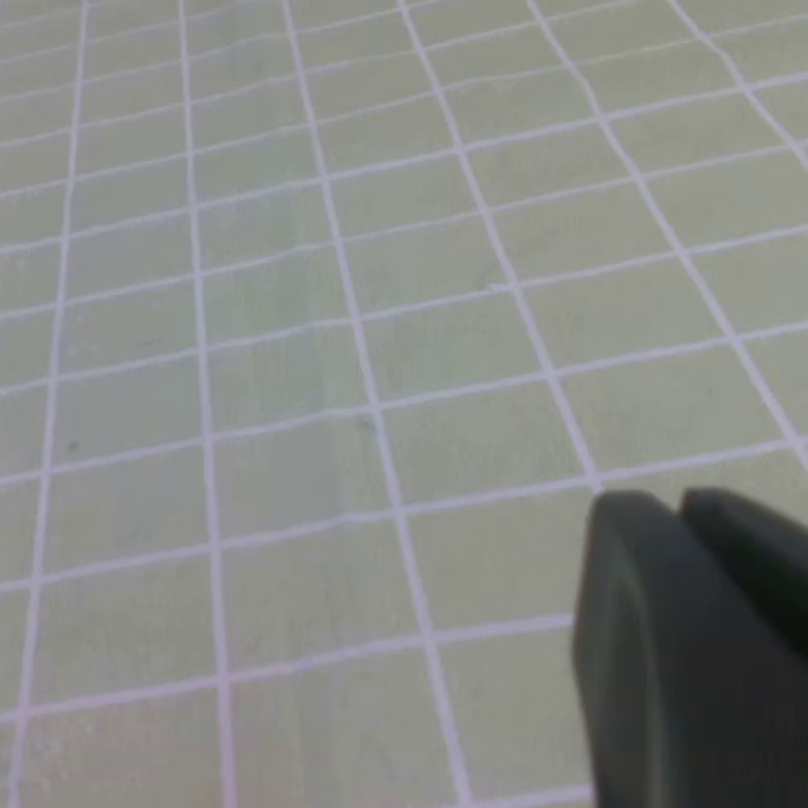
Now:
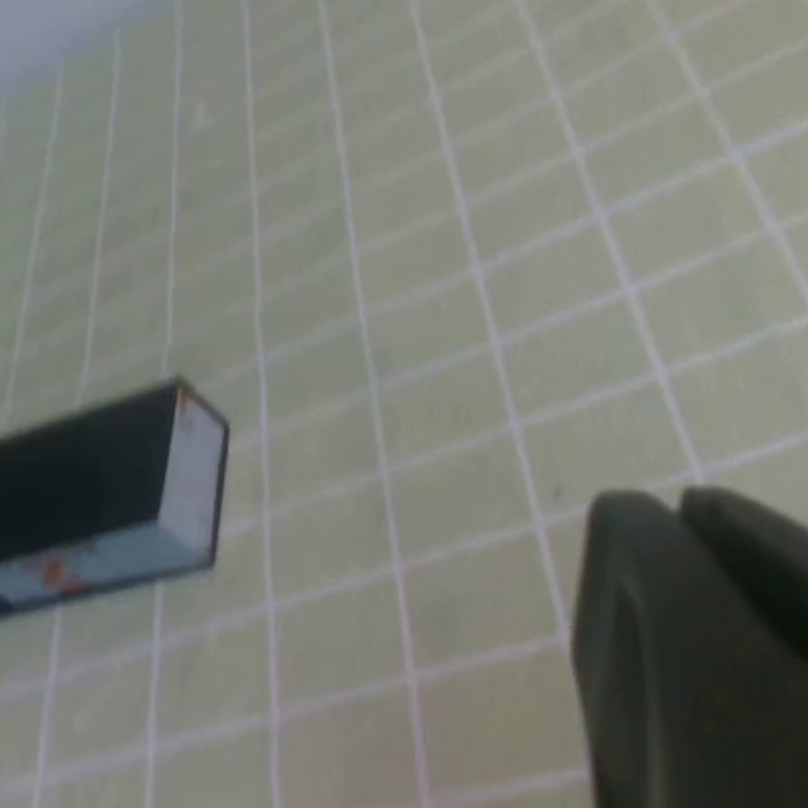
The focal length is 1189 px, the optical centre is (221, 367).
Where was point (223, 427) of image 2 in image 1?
out of view
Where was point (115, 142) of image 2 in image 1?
out of view
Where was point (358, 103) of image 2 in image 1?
[3, 76]
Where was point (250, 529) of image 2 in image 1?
out of view
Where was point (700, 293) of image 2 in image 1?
[260, 288]
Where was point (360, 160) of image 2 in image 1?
out of view
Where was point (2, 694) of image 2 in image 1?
out of view
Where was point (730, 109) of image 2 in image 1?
[332, 140]
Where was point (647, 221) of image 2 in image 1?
[233, 220]
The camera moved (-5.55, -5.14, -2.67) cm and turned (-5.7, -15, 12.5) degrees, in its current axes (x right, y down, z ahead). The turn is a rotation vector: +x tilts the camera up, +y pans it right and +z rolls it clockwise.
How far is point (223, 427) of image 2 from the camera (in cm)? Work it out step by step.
Match in image 1: out of view, so can't triangulate
Estimated depth ≈ 47.3 cm
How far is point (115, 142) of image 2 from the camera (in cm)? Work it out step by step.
Match in image 1: out of view, so can't triangulate
Estimated depth ≈ 68.4 cm
